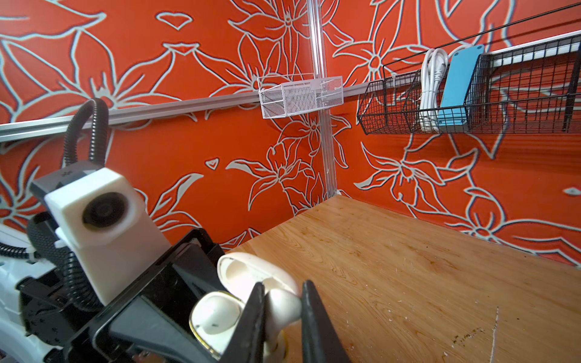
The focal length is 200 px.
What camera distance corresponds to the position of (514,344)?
0.992 ft

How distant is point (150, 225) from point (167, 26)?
22.90 inches

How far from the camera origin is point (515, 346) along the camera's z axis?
299 millimetres

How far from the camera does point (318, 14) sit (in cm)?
74.9

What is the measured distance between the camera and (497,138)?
0.462m

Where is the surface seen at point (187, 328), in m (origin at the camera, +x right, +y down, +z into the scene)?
(-0.071, 0.106, 0.150)

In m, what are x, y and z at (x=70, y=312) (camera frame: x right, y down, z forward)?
(-0.208, 0.126, 0.199)

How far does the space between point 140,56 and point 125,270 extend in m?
0.555

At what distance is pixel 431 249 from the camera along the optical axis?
0.502 meters

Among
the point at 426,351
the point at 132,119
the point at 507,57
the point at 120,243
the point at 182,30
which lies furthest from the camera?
the point at 182,30

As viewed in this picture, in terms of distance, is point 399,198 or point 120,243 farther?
point 399,198

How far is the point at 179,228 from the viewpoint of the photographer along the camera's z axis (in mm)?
609

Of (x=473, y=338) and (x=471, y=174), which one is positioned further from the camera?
(x=471, y=174)

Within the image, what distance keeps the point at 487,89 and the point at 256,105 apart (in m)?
0.592

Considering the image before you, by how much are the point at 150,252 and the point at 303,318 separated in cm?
13.6

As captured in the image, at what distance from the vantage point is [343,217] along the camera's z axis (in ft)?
2.320

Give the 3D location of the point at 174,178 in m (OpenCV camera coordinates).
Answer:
(-0.312, 0.009, 0.584)

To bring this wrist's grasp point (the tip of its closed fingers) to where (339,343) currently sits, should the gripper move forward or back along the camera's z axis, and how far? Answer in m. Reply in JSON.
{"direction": "back", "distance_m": 0.035}

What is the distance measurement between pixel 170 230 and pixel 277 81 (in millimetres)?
571

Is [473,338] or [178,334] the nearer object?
[178,334]

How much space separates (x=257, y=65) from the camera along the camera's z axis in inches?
26.69

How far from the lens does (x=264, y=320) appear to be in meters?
0.074

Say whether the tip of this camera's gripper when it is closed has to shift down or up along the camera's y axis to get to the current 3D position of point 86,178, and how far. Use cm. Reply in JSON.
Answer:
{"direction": "up", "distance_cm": 4.9}

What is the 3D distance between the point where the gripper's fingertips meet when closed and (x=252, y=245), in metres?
0.582

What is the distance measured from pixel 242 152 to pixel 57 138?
1.421ft

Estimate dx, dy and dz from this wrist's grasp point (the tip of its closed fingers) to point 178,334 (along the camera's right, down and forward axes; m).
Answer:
(-0.053, 0.027, 0.012)

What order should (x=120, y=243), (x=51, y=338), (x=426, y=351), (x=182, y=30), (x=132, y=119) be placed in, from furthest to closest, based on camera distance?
(x=182, y=30), (x=132, y=119), (x=426, y=351), (x=51, y=338), (x=120, y=243)
